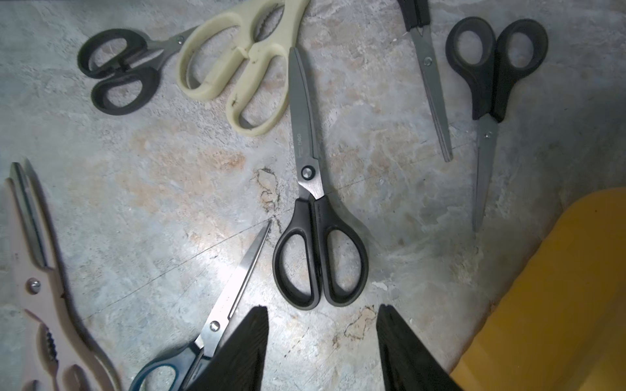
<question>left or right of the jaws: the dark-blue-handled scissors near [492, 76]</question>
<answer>right</answer>
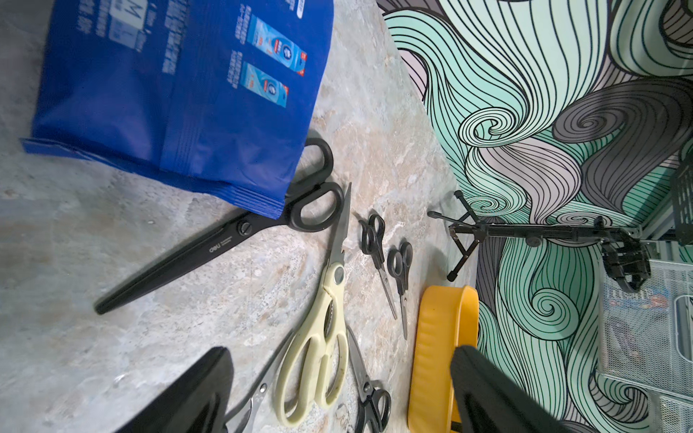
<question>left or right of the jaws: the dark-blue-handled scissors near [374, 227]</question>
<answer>right</answer>
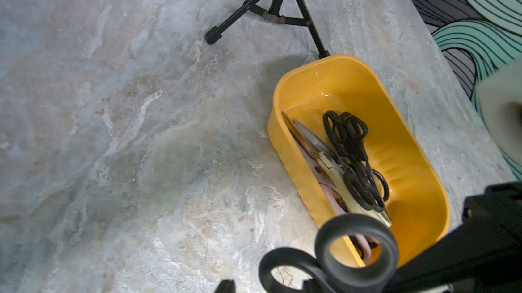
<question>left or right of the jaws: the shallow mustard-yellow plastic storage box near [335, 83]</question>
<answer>right</answer>
